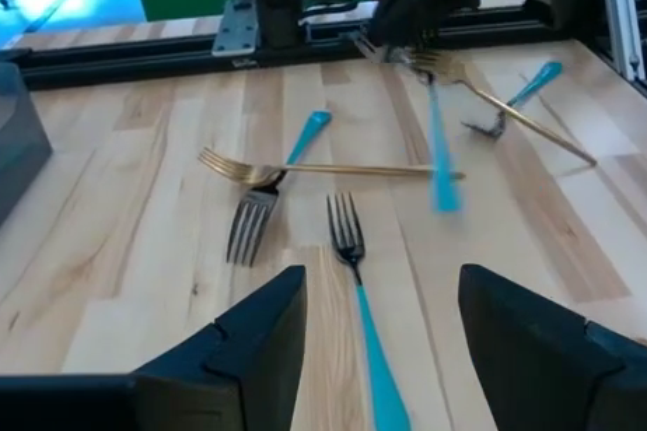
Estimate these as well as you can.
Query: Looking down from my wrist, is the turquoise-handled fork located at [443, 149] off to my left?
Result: nope
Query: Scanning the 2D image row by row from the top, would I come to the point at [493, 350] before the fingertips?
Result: nope
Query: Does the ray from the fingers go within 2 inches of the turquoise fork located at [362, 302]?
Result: nope
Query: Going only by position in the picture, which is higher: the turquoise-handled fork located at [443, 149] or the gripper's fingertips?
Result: the turquoise-handled fork located at [443, 149]
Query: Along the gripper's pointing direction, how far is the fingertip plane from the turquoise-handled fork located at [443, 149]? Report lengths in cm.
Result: 30 centimetres
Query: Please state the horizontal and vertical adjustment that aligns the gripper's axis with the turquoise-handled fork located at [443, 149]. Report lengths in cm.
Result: 8 centimetres right; 3 centimetres down
